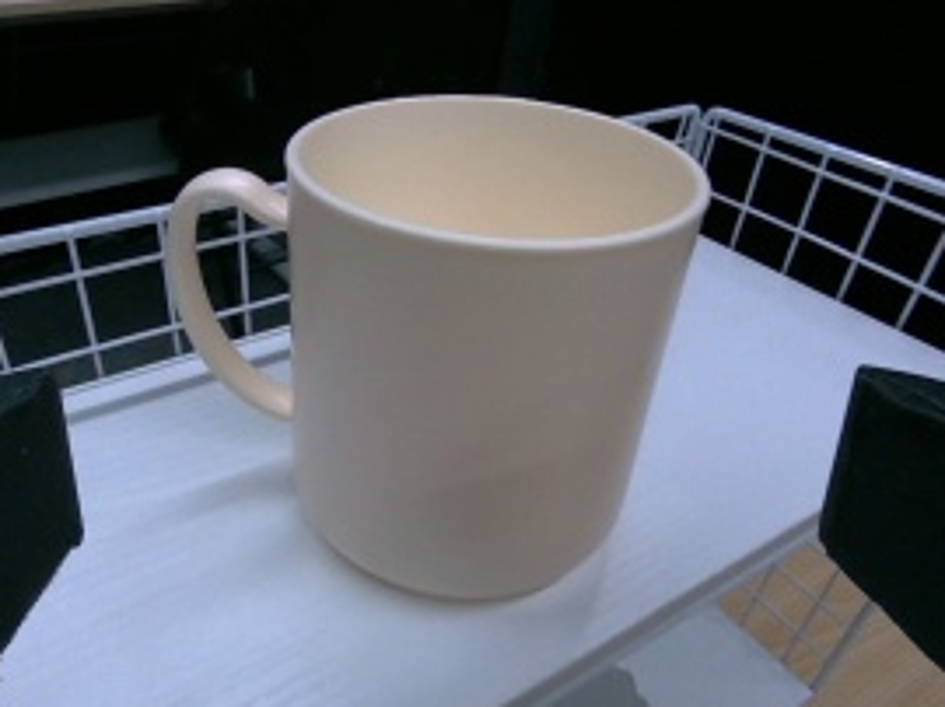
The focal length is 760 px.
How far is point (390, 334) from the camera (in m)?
0.133
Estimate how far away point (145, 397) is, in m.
0.229
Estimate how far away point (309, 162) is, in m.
0.157
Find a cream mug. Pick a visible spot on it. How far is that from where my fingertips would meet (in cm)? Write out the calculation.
Where the fingertips would meet: at (463, 423), depth: about 11.2 cm
Cream mug: at (491, 341), depth: about 12.7 cm
Forward = object depth - fingertip depth = 12.7 - 11.2 = 1.5 cm
Right of the fingertips: about 0.6 cm
Down from the fingertips: about -1.3 cm
Straight-line distance = sqrt(forward^2 + right^2 + down^2) = sqrt(1.5^2 + 0.6^2 + (-1.3)^2) = 2.1 cm
